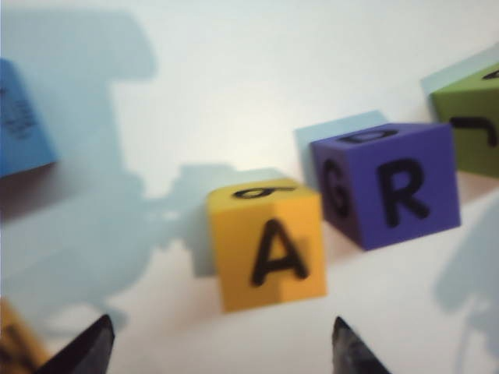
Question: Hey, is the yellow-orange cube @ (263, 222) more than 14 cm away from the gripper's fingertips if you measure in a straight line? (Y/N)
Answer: N.

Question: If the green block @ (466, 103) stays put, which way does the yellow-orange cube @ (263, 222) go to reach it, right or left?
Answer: Right.

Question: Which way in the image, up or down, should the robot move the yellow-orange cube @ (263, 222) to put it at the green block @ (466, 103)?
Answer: Up.

